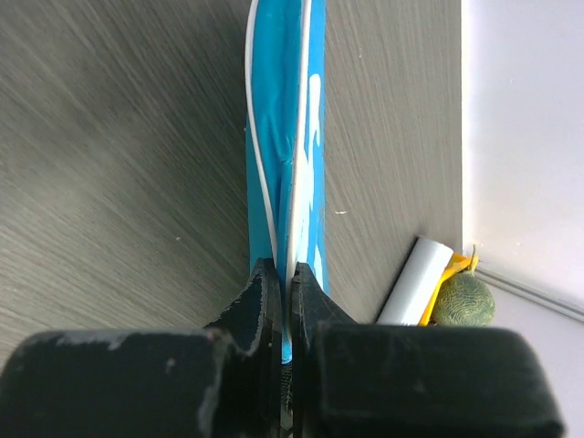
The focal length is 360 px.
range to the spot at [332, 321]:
0.081 m
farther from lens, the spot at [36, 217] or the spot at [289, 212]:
the spot at [36, 217]
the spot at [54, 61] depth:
0.184 m
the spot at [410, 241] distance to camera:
0.645 m
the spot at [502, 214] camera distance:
0.799 m
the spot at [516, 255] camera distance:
0.881 m
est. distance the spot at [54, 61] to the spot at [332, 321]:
0.198 m
